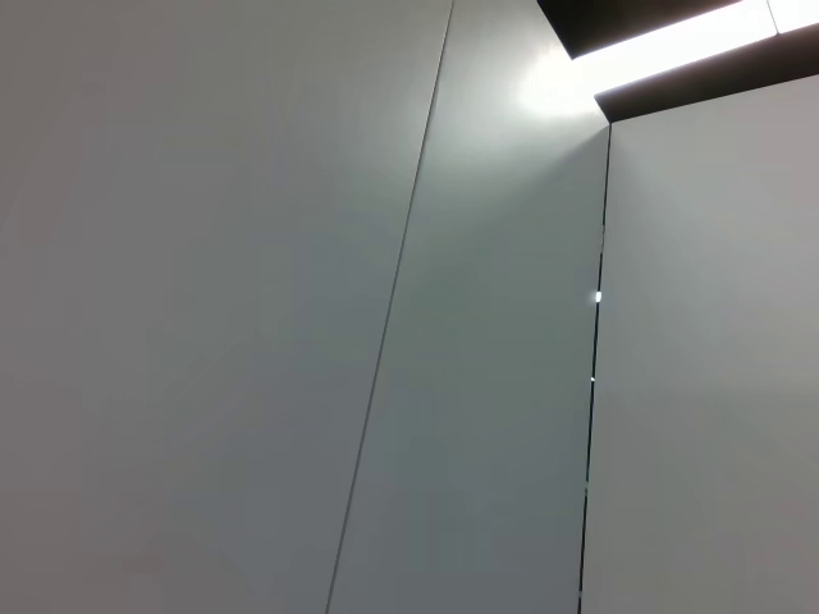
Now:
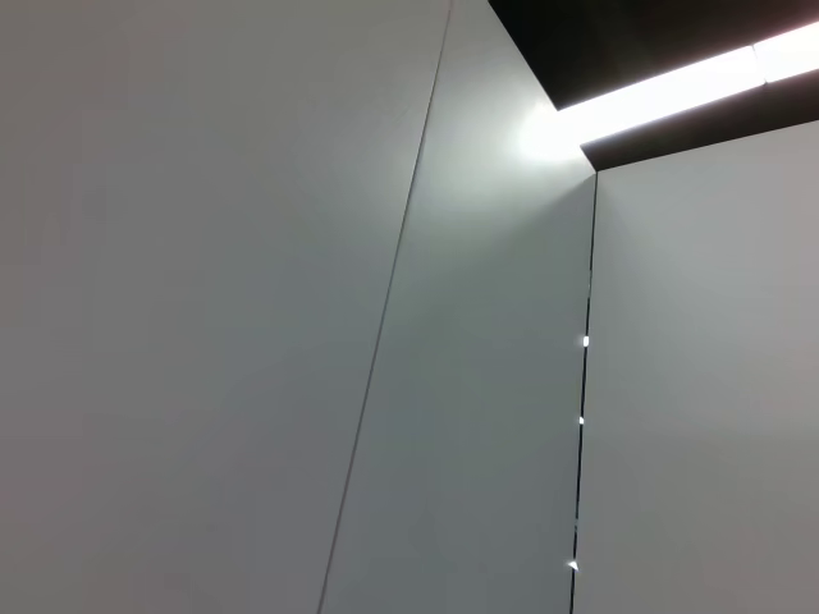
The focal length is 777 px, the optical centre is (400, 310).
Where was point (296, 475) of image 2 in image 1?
[310, 434]
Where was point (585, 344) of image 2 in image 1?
[597, 300]
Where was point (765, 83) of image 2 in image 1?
[778, 34]
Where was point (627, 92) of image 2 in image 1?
[638, 42]
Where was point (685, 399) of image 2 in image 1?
[698, 356]
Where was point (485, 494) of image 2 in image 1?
[497, 451]
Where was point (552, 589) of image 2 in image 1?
[562, 544]
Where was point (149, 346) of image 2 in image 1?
[160, 305]
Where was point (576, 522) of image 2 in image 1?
[587, 484]
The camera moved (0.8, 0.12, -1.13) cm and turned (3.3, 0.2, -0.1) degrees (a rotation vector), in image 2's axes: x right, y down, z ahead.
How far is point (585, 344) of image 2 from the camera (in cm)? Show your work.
Same point in image 1: (597, 300)
Lens distortion: small
Without the rotation = (597, 300) rotated by (-3.3, -0.2, 0.1) degrees = (594, 345)
Parallax in x = 594 - 585 = 9 px, too small to triangulate
Estimated depth ≈ 101.9 cm
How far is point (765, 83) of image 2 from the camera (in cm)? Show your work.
Same point in image 1: (778, 34)
Lens distortion: small
Without the rotation = (778, 34) rotated by (-3.3, -0.2, 0.1) degrees = (768, 84)
Parallax in x = 768 - 765 = 3 px, too small to triangulate
Estimated depth ≈ 262.3 cm
